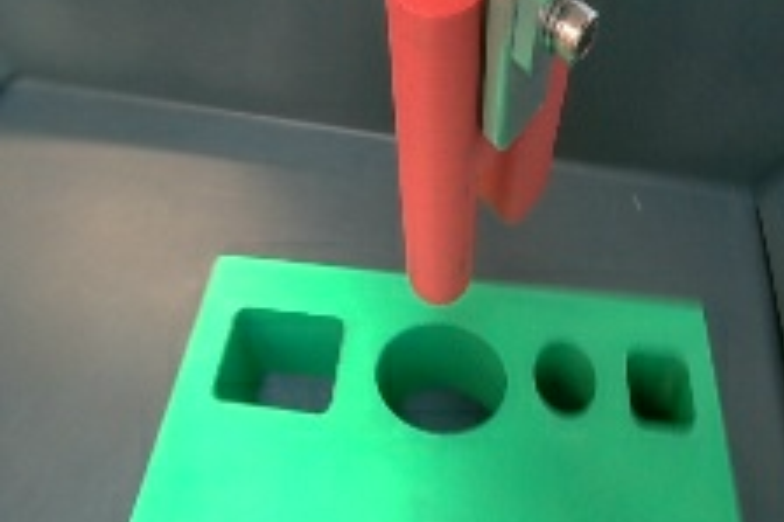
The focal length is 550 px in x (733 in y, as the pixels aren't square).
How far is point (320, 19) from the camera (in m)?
0.341
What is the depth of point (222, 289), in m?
0.256
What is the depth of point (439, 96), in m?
0.123
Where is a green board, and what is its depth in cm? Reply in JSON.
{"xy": [309, 443], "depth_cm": 21.9}
